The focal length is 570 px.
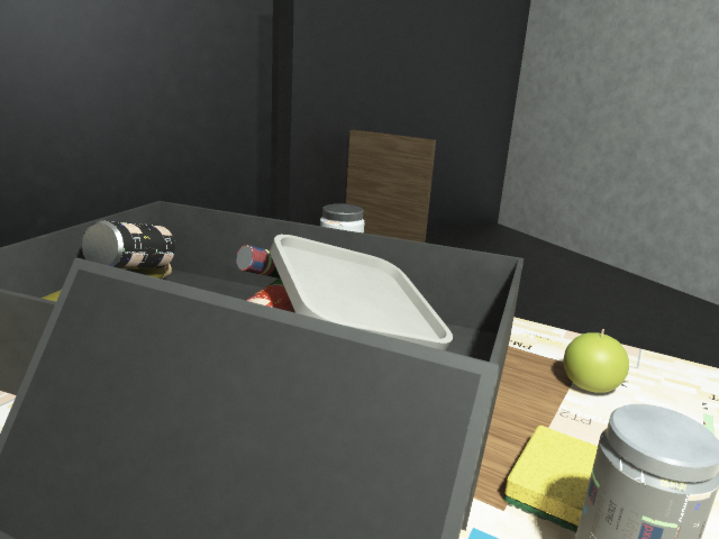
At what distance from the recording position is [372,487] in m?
0.35

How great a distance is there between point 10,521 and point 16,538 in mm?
13

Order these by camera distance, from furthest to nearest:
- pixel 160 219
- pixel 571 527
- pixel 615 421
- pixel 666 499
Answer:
pixel 160 219 > pixel 571 527 > pixel 615 421 > pixel 666 499

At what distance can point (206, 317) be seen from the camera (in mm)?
421

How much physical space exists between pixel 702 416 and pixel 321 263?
1.576 ft

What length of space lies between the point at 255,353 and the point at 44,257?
0.50 metres

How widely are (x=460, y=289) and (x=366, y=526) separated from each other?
522mm

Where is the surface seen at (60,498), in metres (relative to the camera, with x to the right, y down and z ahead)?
(-0.215, 0.164, 0.411)

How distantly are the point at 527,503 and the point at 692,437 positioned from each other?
6.48 inches

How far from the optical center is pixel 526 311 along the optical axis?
2.79 metres

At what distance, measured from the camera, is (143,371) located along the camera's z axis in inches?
16.65

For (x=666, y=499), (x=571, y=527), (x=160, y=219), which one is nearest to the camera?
(x=666, y=499)

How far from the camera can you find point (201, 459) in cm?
38.7

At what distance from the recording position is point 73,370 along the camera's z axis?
44.2 centimetres

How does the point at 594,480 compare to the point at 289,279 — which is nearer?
the point at 594,480

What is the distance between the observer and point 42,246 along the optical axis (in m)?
0.75

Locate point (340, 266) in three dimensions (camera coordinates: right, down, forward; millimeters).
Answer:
(-24, -4, 727)

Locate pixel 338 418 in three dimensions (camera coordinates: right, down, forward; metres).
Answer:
(-0.013, 0.096, 0.368)

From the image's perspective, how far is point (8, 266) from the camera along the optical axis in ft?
2.31

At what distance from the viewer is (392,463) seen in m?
0.35

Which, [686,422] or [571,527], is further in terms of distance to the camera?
[571,527]

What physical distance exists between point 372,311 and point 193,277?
43.3cm

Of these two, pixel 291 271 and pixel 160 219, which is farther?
pixel 160 219
